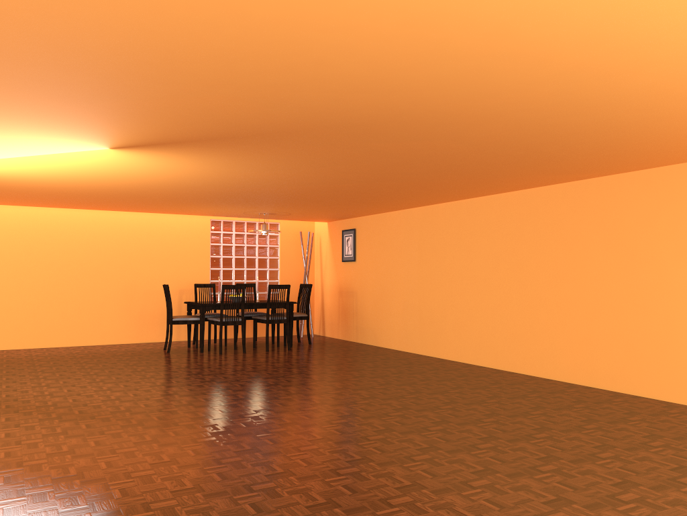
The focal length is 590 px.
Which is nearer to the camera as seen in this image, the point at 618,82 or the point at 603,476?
the point at 618,82

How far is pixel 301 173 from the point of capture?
4.73 m

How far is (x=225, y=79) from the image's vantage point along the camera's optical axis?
2470 mm

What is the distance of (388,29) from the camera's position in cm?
196

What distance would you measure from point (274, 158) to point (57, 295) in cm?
477

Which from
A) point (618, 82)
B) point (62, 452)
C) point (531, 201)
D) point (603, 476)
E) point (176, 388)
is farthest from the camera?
point (531, 201)

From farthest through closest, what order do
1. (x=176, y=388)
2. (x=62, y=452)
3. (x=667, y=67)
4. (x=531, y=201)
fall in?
(x=531, y=201) > (x=176, y=388) > (x=62, y=452) > (x=667, y=67)

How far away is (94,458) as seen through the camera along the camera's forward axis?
2934 millimetres

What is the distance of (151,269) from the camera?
8087mm

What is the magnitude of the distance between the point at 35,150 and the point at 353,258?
488 cm

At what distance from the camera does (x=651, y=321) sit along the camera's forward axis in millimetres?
4434

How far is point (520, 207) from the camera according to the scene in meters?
5.59

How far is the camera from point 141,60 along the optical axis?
2.25 meters

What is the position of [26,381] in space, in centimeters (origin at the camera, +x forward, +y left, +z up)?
(508, 271, -105)

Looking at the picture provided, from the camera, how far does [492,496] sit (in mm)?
2444

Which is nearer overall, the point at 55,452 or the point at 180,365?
the point at 55,452

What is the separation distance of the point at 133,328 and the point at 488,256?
4796 millimetres

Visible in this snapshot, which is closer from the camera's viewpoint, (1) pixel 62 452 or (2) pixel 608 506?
(2) pixel 608 506

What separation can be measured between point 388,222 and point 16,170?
4.26 meters

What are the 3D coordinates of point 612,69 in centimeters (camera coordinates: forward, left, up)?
(234, -106, 74)

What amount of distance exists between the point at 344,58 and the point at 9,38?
3.83 feet

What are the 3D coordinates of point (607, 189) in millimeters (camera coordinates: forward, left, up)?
(4780, -2121, 547)

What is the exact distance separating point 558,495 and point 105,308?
6.68m
